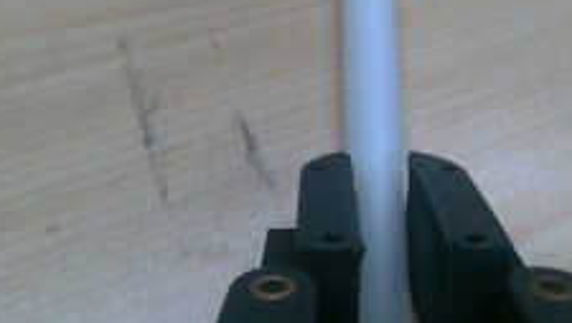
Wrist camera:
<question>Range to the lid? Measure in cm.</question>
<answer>not in frame</answer>
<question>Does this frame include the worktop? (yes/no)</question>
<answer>yes</answer>
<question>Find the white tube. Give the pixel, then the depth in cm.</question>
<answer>x=369, y=57, 11 cm</answer>
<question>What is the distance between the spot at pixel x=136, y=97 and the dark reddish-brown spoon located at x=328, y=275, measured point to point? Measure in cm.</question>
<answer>can't see any dark reddish-brown spoon</answer>
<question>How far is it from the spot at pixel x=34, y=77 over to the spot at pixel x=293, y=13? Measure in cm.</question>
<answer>6 cm</answer>
